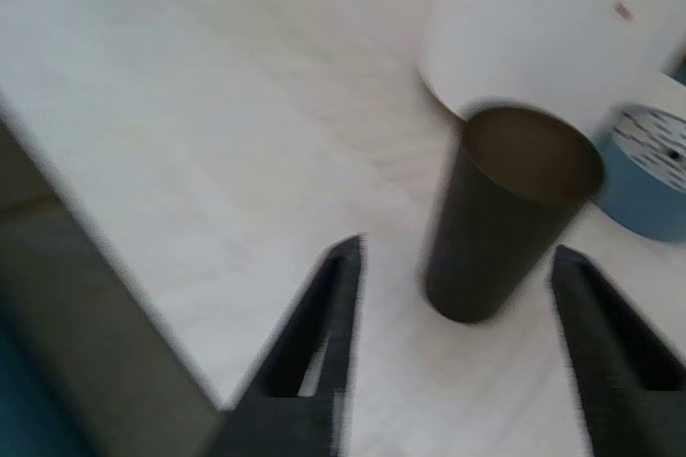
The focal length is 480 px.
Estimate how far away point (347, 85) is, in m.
0.486
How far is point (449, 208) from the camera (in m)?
0.257
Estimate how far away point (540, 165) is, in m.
0.278
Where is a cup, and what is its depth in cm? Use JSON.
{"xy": [500, 213], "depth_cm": 23.0}
